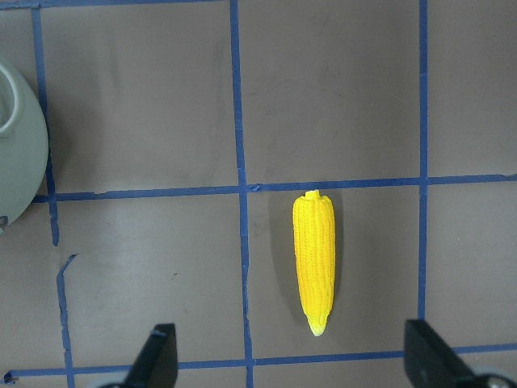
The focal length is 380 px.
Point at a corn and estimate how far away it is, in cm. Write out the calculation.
Location: (313, 210)
Opposite edges: (312, 191), (319, 335)
Apparent size = √((319 − 312)² + (335 − 191)²) = 144 px
Real size ≈ 18.6 cm
Distance = focal length × real size / apparent size = 380 × 18.6 / 144 = 49.1 cm
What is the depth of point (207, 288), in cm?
49.7
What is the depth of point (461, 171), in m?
0.487
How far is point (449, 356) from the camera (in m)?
0.116
